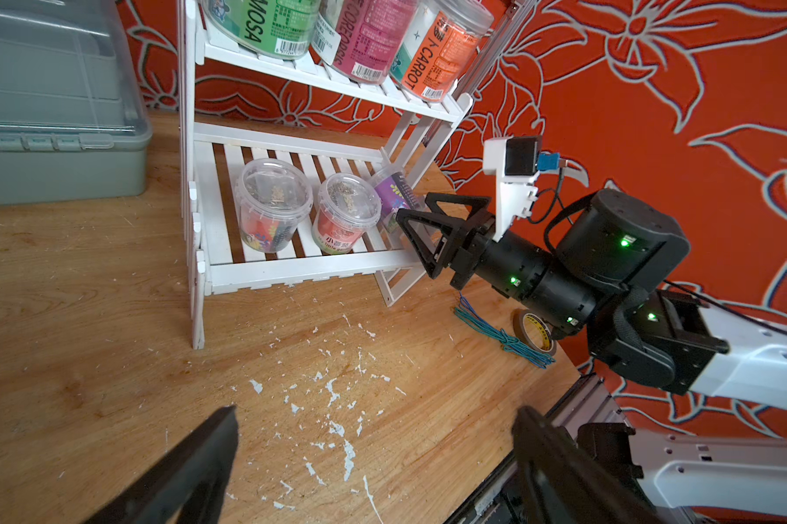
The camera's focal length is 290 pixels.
Query: How far to the left or right of where the gripper is pointing is the container located at (348, 199)? Tell me briefly.
Result: 1 in to the left, more or less.
Query: pointing at the green jar: required horizontal and vertical move
Tell me briefly.
Result: 3 in to the left and 5 in up to line up with the green jar.
Query: How far ahead along the tool axis is the container located at (348, 199) from the TCP? Tell me briefly.
Result: Close to 10 in.
